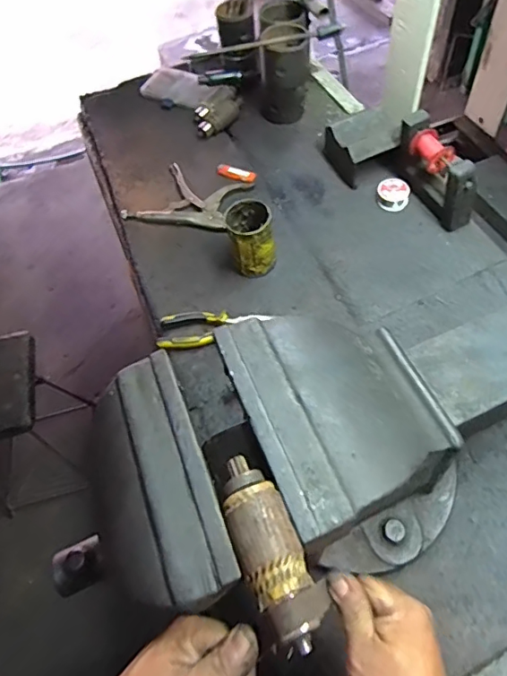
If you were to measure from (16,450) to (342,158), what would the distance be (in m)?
1.242

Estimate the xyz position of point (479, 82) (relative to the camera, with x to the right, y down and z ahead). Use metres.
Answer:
(0.600, -0.675, 1.225)

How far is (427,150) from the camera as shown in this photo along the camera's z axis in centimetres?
79.5

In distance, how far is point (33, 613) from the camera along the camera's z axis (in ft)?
4.955

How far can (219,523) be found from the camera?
1.329 ft

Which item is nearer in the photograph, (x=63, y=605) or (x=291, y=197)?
(x=291, y=197)

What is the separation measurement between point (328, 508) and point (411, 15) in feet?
3.319

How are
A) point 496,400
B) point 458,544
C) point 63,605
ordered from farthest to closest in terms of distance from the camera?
point 63,605 → point 458,544 → point 496,400

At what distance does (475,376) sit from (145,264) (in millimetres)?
577

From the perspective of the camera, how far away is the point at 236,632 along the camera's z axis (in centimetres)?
39.8

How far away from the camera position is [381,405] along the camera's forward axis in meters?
0.478

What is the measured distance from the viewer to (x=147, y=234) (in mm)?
933

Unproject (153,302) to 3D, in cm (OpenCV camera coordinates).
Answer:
(-16.6, -6.4, 85.2)

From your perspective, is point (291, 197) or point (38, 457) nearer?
point (291, 197)

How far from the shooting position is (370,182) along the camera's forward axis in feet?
3.047

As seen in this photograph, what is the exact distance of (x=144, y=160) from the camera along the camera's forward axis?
1.024 m

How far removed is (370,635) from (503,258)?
618mm

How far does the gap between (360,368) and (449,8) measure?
7.592 feet

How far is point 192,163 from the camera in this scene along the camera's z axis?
1001mm

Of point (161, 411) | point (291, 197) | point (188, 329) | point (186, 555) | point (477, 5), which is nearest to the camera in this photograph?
point (186, 555)

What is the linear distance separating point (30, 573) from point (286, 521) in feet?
4.482

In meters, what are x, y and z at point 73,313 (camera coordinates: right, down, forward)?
(-0.643, -0.101, 1.849)

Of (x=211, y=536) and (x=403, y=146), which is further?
(x=403, y=146)
